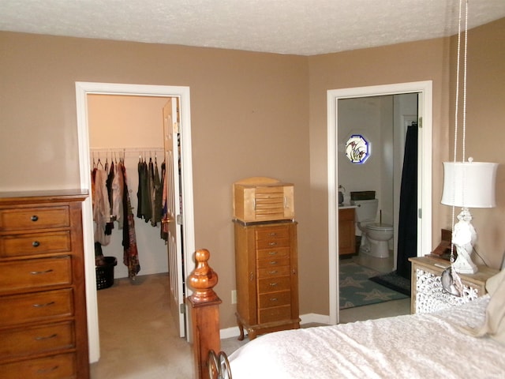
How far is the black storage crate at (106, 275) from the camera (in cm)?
478.1
